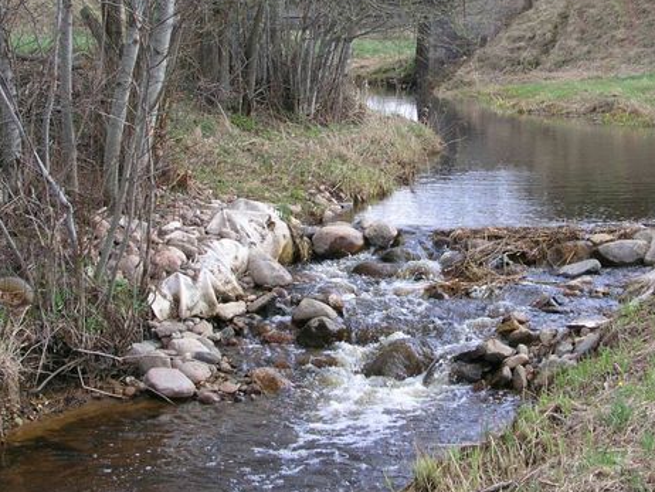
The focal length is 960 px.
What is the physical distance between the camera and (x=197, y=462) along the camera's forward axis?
227 inches

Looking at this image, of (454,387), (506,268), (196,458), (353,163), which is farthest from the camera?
(353,163)

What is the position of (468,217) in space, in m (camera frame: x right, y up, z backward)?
(1.88, 0.38, -12.80)

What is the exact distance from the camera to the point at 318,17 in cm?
1613

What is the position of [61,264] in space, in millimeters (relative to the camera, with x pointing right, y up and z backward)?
(-1822, -125, -6737)

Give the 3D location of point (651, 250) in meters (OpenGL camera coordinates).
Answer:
(3.48, -0.05, -10.20)

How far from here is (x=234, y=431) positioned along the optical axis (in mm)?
6245

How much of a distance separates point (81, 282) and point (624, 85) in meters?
25.0

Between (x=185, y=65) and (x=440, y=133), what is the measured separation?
8.82 m

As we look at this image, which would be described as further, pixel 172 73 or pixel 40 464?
pixel 172 73

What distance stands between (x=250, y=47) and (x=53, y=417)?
10.7 meters

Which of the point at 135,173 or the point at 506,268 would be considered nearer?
the point at 135,173

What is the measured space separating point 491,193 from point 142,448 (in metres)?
9.60

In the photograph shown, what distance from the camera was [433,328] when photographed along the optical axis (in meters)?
8.28

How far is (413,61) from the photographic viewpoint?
38425 mm

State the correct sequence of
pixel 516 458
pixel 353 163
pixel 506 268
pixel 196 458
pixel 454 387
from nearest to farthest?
pixel 516 458 → pixel 196 458 → pixel 454 387 → pixel 506 268 → pixel 353 163

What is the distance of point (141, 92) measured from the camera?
691 centimetres

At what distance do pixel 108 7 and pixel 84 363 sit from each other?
421 centimetres

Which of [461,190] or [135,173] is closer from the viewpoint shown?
[135,173]

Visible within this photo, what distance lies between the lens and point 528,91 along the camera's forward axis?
3147 centimetres

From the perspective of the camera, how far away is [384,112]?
2038 centimetres

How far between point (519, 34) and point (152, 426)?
1347 inches

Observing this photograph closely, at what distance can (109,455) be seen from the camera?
19.3 ft
